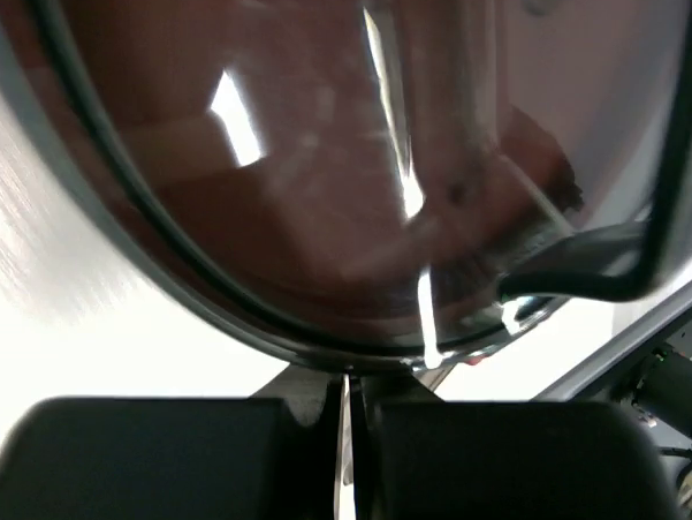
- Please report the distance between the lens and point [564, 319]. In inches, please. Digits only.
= 12.9
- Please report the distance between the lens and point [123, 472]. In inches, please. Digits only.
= 1.2
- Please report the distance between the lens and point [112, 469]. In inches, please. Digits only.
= 1.2
